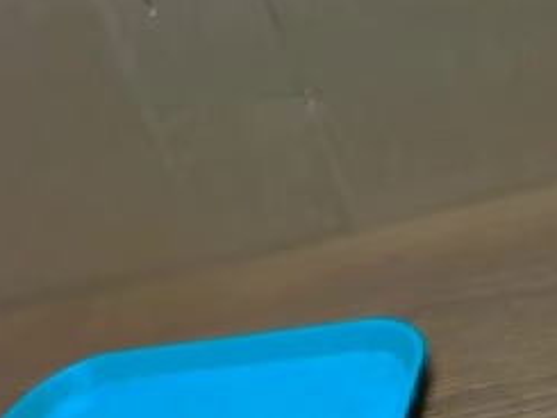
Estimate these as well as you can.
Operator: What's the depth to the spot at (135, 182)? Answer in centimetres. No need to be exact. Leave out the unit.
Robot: 70
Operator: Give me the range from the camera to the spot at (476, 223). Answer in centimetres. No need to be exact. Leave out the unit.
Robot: 57
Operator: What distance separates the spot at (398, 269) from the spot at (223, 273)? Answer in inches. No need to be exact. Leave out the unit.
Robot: 7
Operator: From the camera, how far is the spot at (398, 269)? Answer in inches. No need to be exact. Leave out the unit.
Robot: 22
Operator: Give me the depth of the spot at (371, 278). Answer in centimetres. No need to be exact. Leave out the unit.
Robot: 56
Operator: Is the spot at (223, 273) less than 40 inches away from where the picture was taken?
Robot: yep
